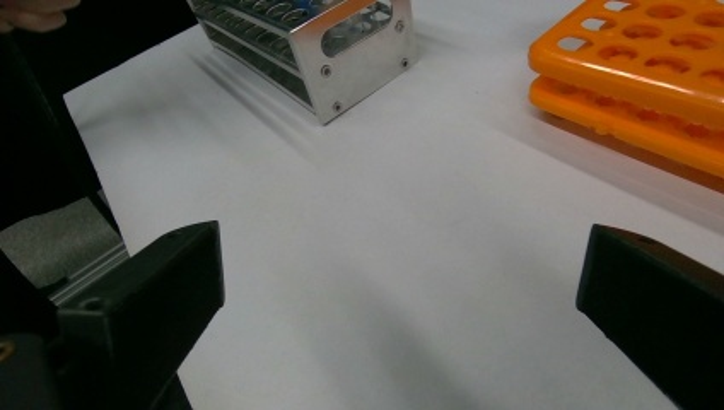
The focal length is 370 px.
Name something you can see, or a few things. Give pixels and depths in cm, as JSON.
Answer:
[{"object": "empty orange rack", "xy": [649, 77], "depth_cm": 17.0}, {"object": "metal tube rack", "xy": [359, 52], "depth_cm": 27.2}]

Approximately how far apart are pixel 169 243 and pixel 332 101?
0.718ft

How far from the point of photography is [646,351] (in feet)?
0.242

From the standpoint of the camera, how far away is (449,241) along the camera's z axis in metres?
0.197

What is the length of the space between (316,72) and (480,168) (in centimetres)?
13.0

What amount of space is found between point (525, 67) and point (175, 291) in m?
0.282

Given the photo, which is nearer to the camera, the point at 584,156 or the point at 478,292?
the point at 478,292

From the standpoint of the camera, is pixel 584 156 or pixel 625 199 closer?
pixel 625 199

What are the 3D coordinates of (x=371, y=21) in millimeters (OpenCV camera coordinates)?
(7, -135, 273)

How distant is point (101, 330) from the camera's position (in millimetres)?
55

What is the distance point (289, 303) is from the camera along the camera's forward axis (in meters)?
0.198

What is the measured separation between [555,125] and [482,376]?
0.524 feet

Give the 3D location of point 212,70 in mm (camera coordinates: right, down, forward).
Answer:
(-160, -144, 398)

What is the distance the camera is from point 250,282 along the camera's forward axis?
8.39 inches

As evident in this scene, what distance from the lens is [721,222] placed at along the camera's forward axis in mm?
168

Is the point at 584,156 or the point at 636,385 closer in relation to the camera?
the point at 636,385

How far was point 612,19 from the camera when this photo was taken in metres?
0.205

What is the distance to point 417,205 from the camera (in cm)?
21.8
